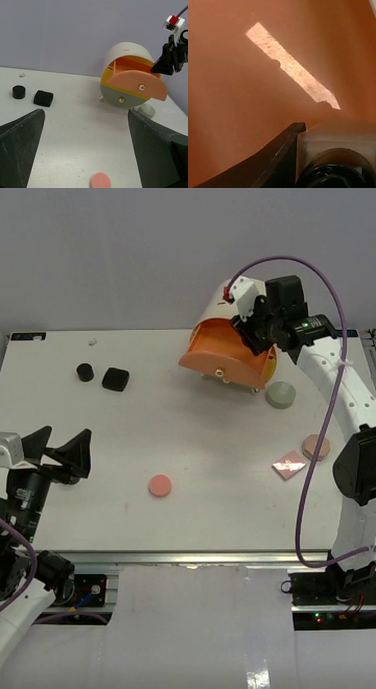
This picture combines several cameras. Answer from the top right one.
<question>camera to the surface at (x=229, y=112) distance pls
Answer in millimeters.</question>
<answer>Estimated at 206 millimeters.</answer>
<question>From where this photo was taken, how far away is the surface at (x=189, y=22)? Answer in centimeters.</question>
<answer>Depth: 20.0 centimeters.</answer>
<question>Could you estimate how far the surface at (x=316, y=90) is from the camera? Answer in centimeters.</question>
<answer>I'd say 20.8 centimeters.</answer>
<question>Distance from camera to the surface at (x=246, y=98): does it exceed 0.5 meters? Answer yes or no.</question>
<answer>no</answer>
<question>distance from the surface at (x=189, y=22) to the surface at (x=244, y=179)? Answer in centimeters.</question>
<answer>That's roughly 12.8 centimeters.</answer>
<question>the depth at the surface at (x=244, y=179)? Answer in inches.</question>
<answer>3.6 inches.</answer>
